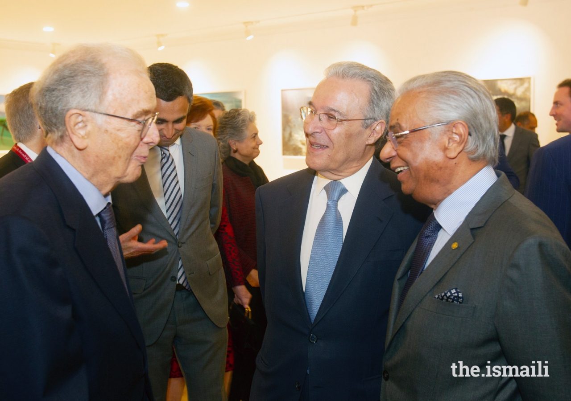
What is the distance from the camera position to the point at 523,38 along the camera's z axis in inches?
241

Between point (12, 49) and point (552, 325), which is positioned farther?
point (12, 49)

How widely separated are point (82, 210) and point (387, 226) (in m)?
1.14

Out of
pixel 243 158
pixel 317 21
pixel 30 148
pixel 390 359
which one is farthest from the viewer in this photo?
pixel 317 21

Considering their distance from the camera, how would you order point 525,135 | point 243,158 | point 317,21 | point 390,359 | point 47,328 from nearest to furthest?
point 47,328 → point 390,359 → point 243,158 → point 525,135 → point 317,21

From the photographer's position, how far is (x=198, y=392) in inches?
100

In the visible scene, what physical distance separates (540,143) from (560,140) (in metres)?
4.12

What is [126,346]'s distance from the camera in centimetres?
135

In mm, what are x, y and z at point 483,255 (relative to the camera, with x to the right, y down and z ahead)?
(569, 158, 1237)

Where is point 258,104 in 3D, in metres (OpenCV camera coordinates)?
(-0.52, -1.83, 8.24)

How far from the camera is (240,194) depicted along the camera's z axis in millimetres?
3391

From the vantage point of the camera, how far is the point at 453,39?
256 inches

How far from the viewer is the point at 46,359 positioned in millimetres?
1082

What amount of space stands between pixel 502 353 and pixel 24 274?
1.30 metres

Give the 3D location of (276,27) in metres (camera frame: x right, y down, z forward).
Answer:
(-0.17, -3.16, 7.89)

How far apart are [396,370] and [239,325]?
2.17 m

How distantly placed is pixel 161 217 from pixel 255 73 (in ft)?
21.2

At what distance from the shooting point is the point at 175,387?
2912mm

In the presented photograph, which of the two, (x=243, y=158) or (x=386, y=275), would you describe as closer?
(x=386, y=275)

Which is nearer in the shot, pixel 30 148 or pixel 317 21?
pixel 30 148

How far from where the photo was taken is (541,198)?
2582 millimetres

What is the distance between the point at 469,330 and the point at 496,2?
21.1 feet

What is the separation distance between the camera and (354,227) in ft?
5.69
